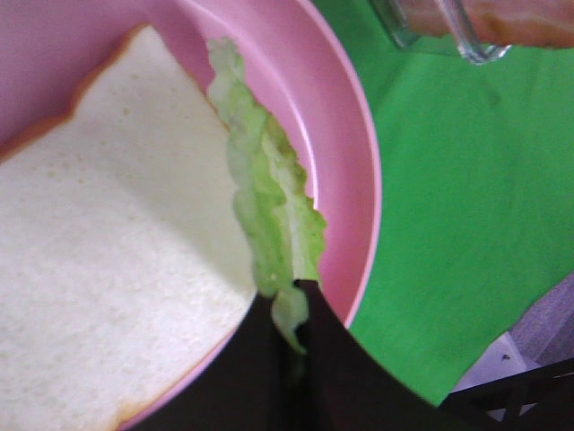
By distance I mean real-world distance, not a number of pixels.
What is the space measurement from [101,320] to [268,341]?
0.086 m

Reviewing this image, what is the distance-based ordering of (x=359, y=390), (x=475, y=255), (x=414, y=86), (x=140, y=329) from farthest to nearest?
(x=475, y=255), (x=414, y=86), (x=140, y=329), (x=359, y=390)

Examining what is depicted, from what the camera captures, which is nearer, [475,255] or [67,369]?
[67,369]

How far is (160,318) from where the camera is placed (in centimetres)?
15.8

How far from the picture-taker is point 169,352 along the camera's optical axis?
16.3 centimetres

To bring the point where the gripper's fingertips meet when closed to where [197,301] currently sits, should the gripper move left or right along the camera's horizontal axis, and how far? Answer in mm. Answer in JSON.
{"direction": "left", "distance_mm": 32}

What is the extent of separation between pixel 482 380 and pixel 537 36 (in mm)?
547

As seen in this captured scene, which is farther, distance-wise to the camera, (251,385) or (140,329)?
(140,329)

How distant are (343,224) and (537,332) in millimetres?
1488

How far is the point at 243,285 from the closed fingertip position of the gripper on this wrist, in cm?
5.3

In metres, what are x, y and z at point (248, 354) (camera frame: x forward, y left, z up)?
(0.081, 0.007, -0.029)

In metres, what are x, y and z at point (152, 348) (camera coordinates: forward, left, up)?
(0.159, 0.047, -0.054)

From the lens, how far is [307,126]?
18.6 centimetres

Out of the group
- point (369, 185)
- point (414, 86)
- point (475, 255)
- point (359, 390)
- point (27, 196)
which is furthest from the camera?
point (475, 255)

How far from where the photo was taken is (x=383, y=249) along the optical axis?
0.237 meters

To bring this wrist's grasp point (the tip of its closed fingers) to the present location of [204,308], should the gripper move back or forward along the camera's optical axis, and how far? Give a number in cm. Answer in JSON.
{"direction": "forward", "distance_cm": 4.5}

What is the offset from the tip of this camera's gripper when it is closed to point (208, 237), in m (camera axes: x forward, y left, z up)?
(0.039, 0.028, 0.017)

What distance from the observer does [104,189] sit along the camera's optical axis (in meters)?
0.138

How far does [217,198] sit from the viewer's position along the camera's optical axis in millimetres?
158

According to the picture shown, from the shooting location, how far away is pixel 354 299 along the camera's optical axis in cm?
19.4

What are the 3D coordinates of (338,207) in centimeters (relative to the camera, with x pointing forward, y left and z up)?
(19.6, -2.4, -0.5)

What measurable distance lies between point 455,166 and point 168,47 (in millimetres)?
172

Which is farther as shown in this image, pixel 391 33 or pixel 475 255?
pixel 475 255

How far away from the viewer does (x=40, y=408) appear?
0.483 feet

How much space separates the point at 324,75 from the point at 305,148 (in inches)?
1.31

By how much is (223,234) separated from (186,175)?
0.027 metres

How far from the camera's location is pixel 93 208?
5.44 inches
